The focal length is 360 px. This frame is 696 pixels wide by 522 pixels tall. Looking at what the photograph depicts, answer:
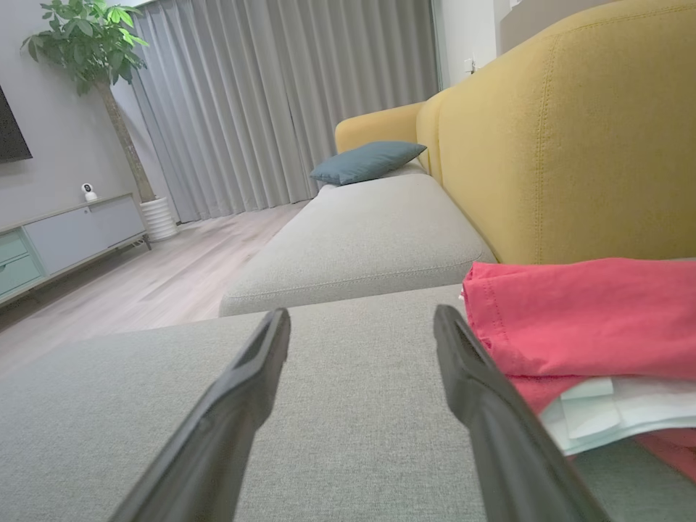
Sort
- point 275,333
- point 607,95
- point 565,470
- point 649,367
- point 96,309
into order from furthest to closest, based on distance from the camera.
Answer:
1. point 96,309
2. point 607,95
3. point 649,367
4. point 275,333
5. point 565,470

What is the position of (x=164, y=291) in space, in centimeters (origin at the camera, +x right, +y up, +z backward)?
(-99.0, -16.4, -193.6)

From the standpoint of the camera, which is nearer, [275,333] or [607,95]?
[275,333]

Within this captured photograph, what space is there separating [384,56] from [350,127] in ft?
3.52

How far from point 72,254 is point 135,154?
1287 millimetres

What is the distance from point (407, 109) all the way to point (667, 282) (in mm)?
2813

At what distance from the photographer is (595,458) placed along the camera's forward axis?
7.38 inches

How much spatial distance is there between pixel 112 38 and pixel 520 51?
3486mm

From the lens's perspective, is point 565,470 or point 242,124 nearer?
point 565,470

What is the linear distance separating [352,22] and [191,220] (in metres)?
2.61

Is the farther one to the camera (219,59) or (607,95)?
(219,59)

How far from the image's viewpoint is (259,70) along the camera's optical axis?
3.57m

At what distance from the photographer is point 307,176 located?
3.85m

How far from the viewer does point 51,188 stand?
263.5 centimetres

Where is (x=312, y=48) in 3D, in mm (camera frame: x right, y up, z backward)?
(-325, 1968, -3470)

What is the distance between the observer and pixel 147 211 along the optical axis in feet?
10.70

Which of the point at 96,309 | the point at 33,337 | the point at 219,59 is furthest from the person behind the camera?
the point at 219,59

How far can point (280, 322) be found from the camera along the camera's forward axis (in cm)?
10.1

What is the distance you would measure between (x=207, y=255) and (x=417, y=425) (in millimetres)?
2458

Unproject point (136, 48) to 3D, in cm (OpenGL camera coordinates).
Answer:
(-197.5, 198.8, -347.3)

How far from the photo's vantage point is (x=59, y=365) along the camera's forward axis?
48.2 cm

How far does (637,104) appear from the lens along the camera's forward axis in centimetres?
44.9

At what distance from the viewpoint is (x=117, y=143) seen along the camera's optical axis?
10.985 feet
